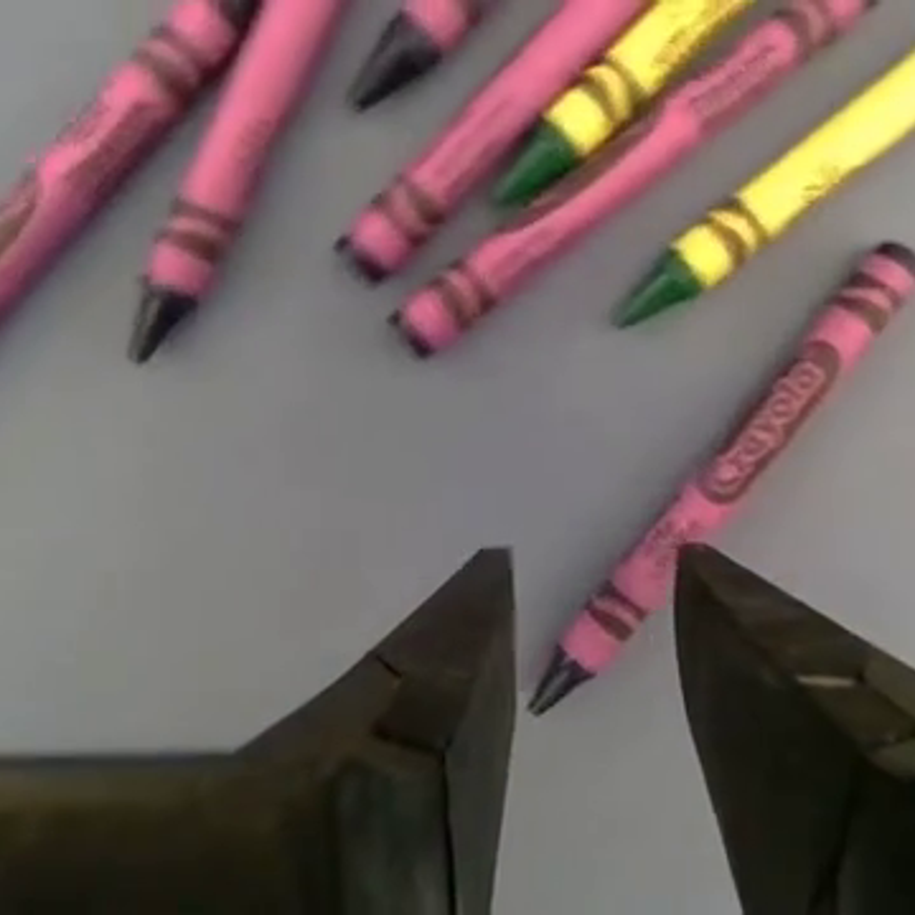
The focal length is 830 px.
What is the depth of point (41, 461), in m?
0.122
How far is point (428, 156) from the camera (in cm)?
11.2
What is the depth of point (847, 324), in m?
0.123
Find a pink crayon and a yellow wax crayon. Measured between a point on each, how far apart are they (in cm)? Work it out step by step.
Pink crayon: pixel (875, 291), depth ~ 12.2 cm
Yellow wax crayon: pixel (667, 36), depth ~ 11.1 cm
Difference in the image plane ~ 4.6 cm
Depth difference = 12.2 - 11.1 = 1.1 cm
Straight-line distance = sqrt(difference in the image plane**2 + depth difference**2) = sqrt(4.6**2 + 1.1**2) = 4.7 cm
